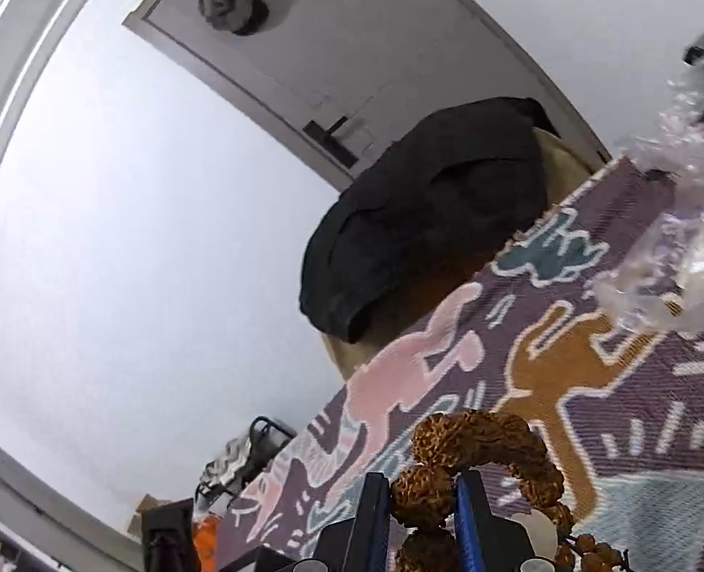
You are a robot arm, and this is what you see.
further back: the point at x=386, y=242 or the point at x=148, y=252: the point at x=148, y=252
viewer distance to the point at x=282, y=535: 47.0 cm
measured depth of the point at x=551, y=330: 33.3 cm
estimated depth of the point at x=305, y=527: 43.9 cm
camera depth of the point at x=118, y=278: 184.7 cm
